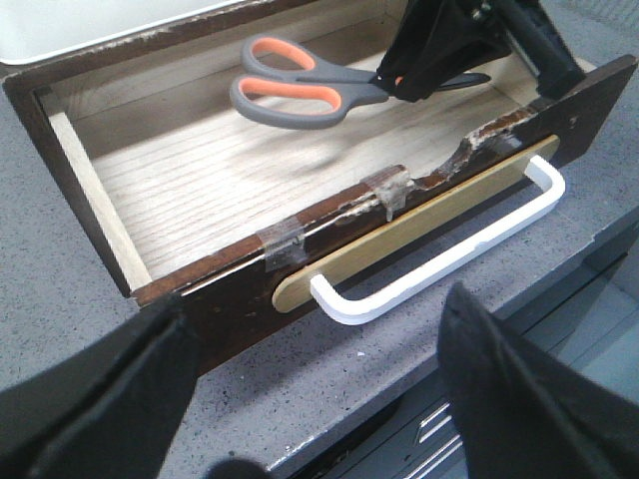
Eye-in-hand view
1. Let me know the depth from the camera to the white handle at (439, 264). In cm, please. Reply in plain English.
The estimated depth of the white handle at (439, 264) from the camera is 24.7 centimeters.
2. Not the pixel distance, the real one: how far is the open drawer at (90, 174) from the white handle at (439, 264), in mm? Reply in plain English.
The open drawer at (90, 174) and the white handle at (439, 264) sit about 194 millimeters from each other.
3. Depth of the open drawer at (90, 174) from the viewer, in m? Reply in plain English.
The open drawer at (90, 174) has a depth from the camera of 0.271 meters.
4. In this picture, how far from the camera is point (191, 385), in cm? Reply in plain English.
From the viewpoint of this photo, point (191, 385) is 11.1 centimeters away.
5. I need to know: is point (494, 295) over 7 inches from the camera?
Yes
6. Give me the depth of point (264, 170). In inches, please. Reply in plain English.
Point (264, 170) is at a depth of 13.7 inches.
